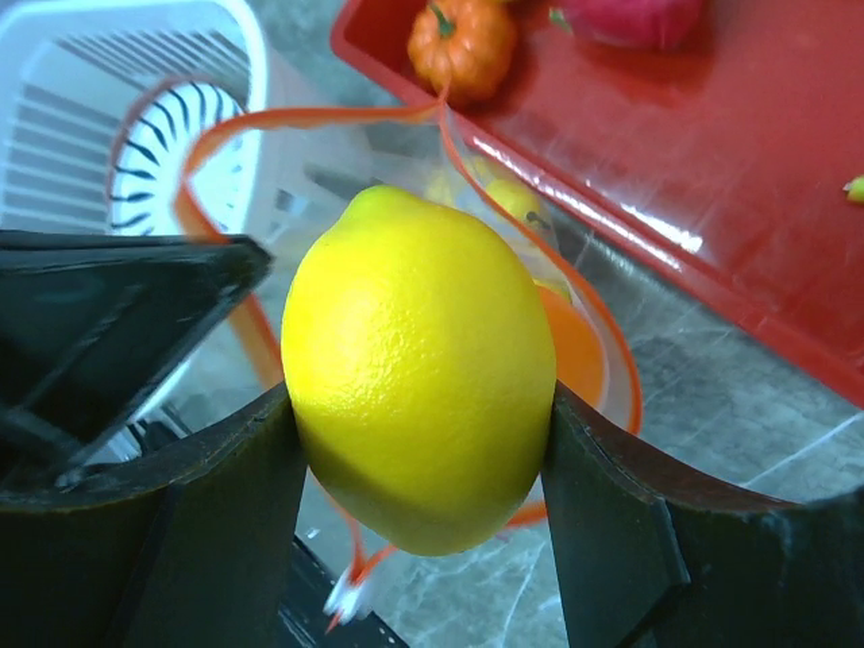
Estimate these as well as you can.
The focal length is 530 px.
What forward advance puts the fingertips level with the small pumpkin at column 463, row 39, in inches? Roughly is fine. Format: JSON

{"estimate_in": 12}

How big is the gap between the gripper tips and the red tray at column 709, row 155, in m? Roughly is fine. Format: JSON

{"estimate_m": 0.29}

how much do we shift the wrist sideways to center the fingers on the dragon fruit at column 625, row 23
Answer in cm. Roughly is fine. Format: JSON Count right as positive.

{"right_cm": 11}

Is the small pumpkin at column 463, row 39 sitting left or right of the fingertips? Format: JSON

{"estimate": "right"}

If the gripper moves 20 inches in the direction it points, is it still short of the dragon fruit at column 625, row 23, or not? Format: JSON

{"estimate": false}

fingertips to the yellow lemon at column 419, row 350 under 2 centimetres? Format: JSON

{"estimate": false}

